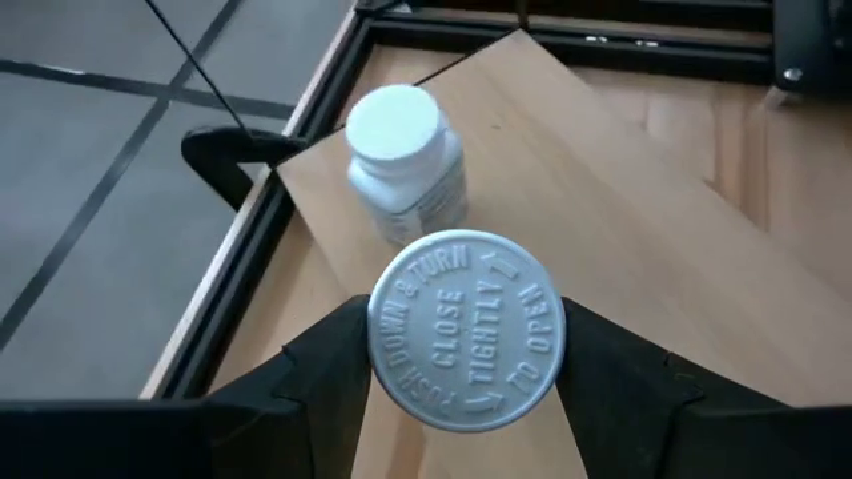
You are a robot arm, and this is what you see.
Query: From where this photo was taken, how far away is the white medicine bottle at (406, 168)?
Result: 17.1 cm
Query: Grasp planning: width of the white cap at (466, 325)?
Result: 4.2 cm
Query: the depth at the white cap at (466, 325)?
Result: 9.3 cm
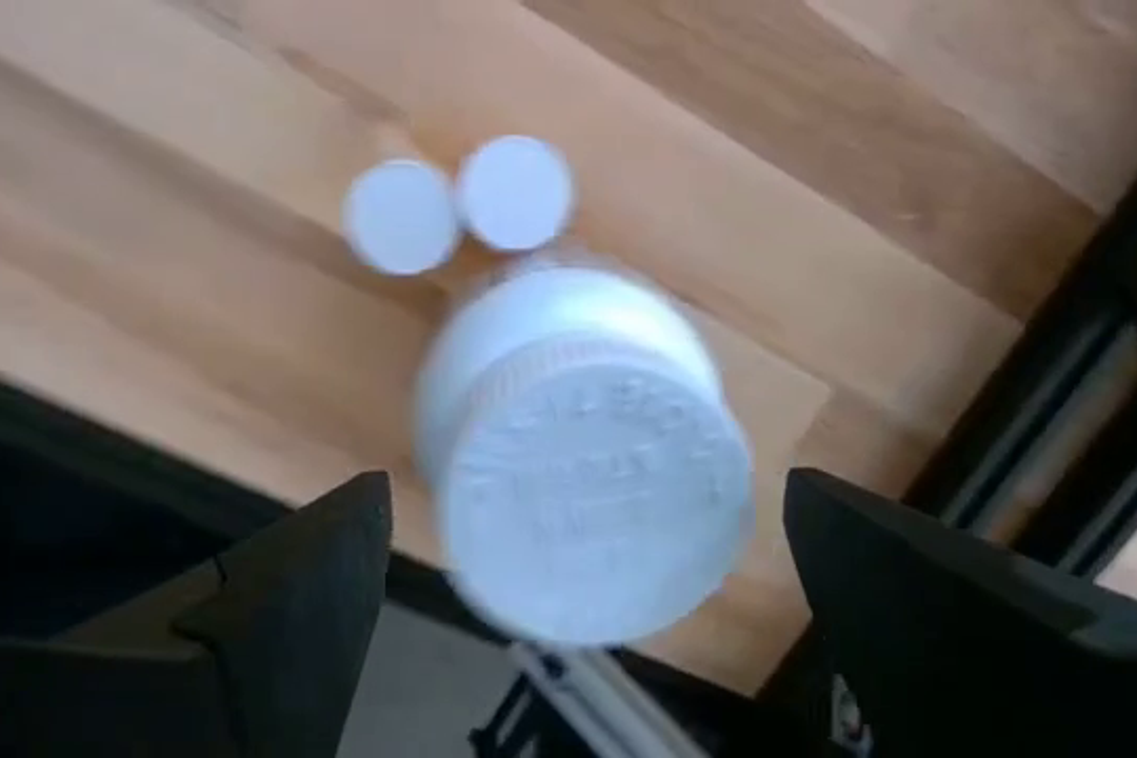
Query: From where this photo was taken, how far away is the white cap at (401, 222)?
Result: 16.0 cm
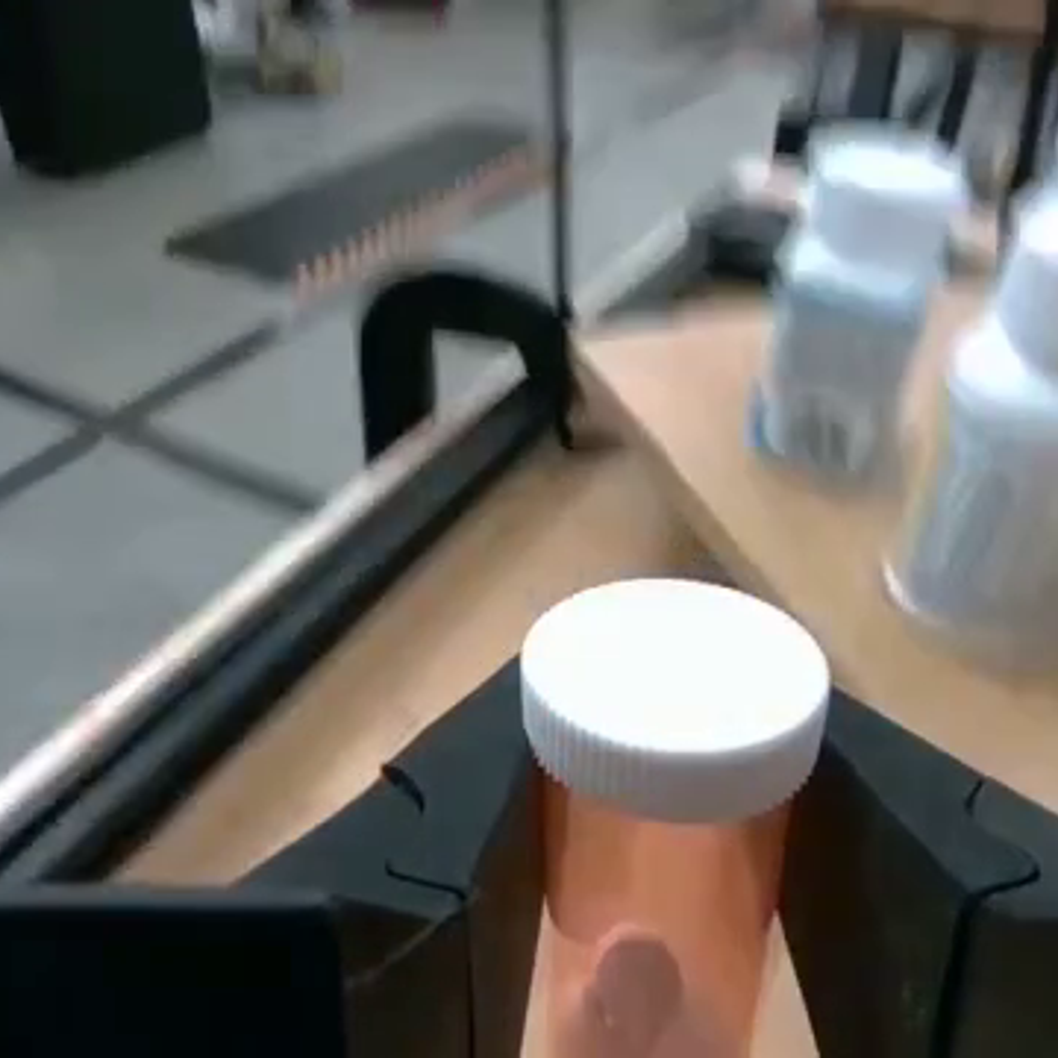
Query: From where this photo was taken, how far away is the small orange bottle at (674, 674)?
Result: 8.5 cm
